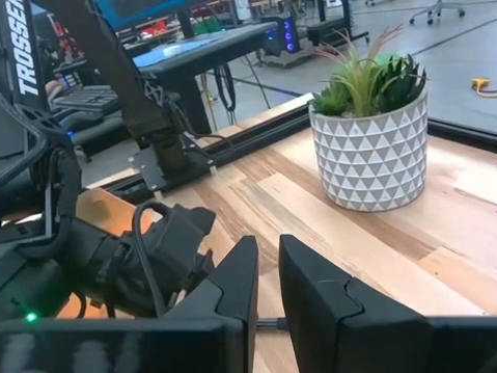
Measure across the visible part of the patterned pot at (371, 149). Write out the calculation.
Real span ≈ 12.2 cm
Opposite edges: (319, 165), (426, 147)
Apparent span = √((426 - 319)² + (165 - 147)²) = 109 px
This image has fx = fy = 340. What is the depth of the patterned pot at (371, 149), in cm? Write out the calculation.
Distance from the camera = focal length × real span / apparent span = 340 × 12.2 / 109 = 38.1 cm
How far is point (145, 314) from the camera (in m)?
0.273
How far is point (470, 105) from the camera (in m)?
2.411
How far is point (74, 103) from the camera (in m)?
1.101
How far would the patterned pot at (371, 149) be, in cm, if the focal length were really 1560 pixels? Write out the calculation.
Distance from the camera = focal length × real span / apparent span = 1560 × 12.2 / 109 = 174.6 cm
